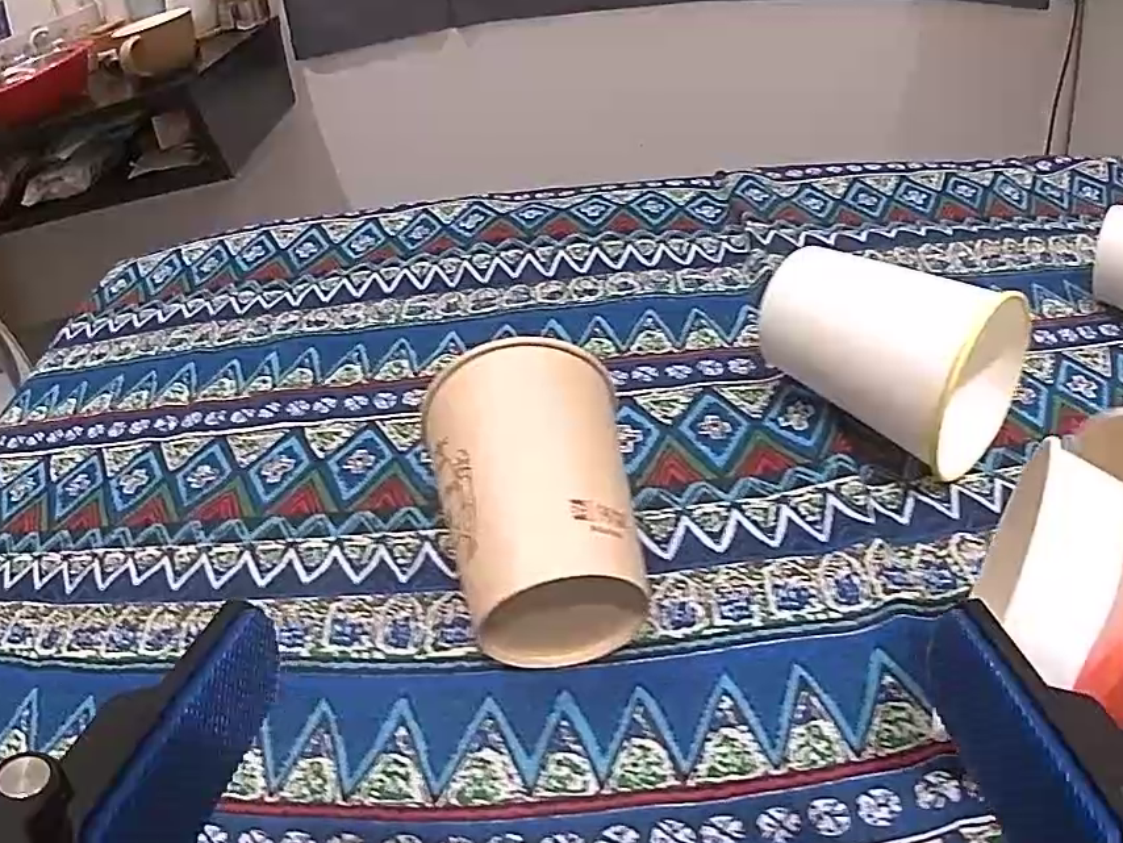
The tan cup — real length in centimeters?
Answer: 10.4 cm
Before I do anything, I need to know how wide the tan cup is. Report lengths in centimeters.
Answer: 5.7 cm
